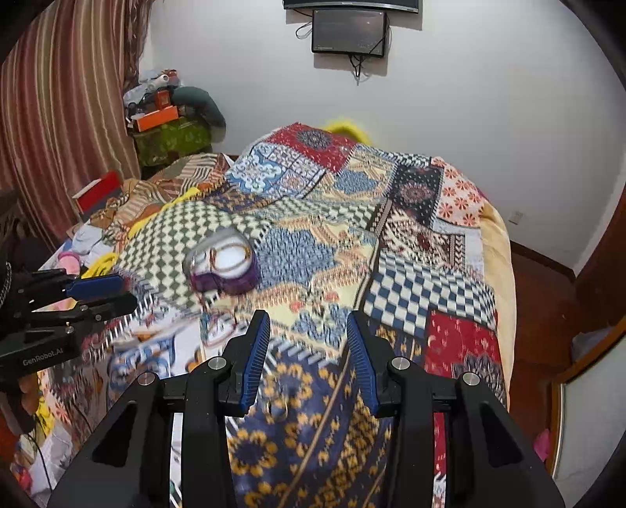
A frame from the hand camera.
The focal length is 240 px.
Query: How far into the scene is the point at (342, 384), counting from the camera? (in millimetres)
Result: 197
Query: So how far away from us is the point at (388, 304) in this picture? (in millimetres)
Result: 275
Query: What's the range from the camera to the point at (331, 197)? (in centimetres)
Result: 56.4
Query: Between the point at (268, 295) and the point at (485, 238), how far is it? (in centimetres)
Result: 51.5
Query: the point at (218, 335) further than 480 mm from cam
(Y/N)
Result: N.
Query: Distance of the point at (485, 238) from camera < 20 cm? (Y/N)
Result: N.
